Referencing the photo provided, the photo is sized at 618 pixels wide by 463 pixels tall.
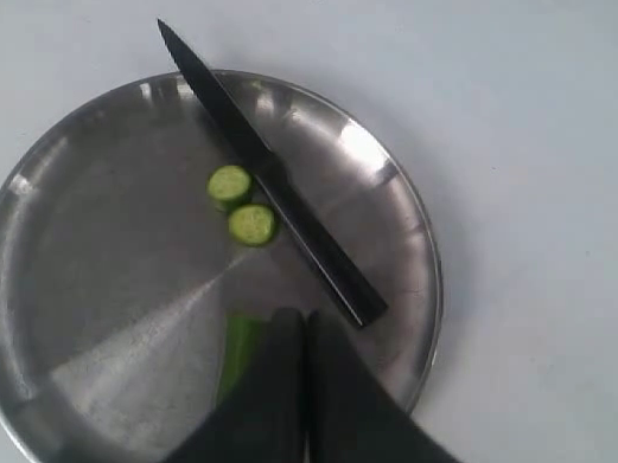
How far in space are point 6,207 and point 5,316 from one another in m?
0.062

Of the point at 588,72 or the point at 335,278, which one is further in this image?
the point at 588,72

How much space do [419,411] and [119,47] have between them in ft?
0.980

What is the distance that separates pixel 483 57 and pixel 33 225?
329 mm

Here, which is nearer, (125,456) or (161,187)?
(125,456)

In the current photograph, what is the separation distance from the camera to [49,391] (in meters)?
0.315

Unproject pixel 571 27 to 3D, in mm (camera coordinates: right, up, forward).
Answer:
(205, 160, 456)

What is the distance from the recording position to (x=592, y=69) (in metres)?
0.444

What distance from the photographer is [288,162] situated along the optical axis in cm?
37.7

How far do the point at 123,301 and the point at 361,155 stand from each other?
0.174m

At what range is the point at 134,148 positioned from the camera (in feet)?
1.194

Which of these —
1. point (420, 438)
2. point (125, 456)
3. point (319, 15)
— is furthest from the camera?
point (319, 15)

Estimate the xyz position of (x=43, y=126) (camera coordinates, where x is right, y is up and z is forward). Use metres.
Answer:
(-0.166, 0.066, 0.361)

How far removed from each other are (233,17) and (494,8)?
204mm

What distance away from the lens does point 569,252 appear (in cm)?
38.8

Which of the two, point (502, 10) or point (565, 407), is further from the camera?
point (502, 10)

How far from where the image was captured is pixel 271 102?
0.390 metres

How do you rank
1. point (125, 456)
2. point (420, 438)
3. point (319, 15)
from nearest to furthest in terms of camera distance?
1. point (420, 438)
2. point (125, 456)
3. point (319, 15)

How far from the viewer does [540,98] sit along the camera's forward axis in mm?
427

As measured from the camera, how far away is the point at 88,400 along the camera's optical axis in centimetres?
31.6

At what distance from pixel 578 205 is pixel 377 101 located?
153 mm

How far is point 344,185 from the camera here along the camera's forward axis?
1.241 ft

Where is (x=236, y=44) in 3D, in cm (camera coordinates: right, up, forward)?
(-5.0, 13.1, 40.0)
